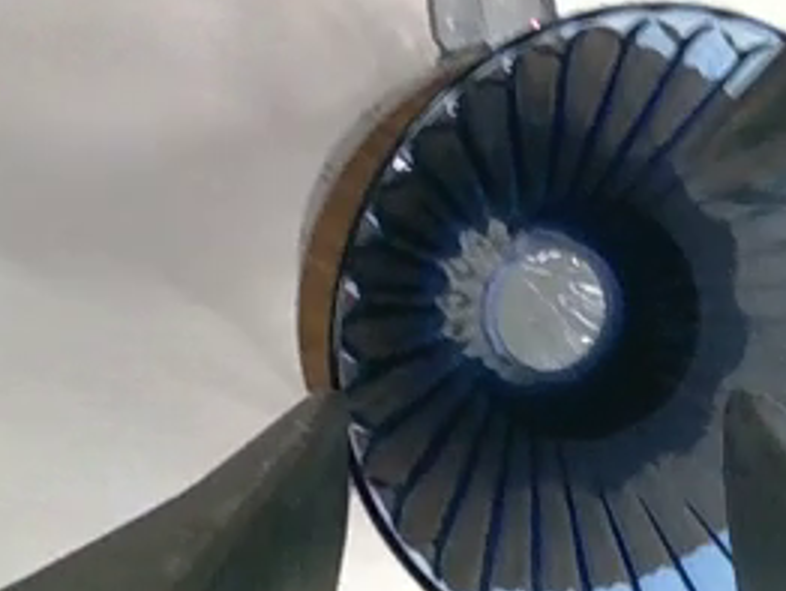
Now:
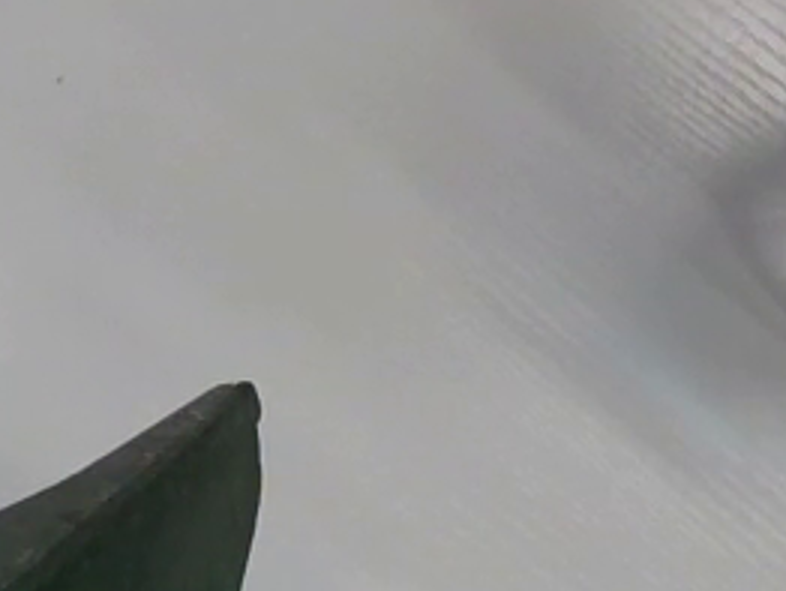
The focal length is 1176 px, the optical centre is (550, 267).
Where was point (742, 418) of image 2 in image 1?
hidden
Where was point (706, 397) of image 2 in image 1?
hidden
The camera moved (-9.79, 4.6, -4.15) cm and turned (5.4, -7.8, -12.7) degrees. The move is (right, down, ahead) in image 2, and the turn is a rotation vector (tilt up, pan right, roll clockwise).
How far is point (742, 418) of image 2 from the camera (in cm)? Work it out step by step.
Match in image 1: hidden, so can't triangulate
Estimated depth ~ 34.6 cm
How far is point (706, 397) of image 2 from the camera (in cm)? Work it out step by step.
Match in image 1: hidden, so can't triangulate
Estimated depth ~ 34.5 cm
